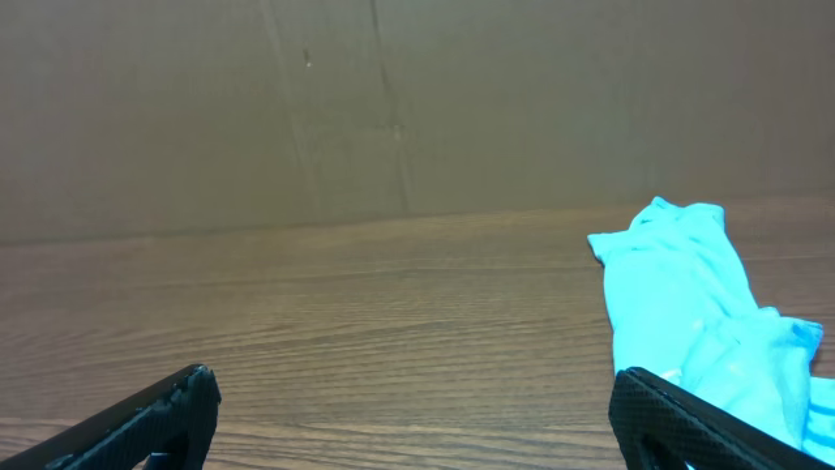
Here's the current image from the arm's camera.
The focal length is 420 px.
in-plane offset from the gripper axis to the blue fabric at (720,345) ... 225 mm to the right, 132 mm down
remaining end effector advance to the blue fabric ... 177 mm
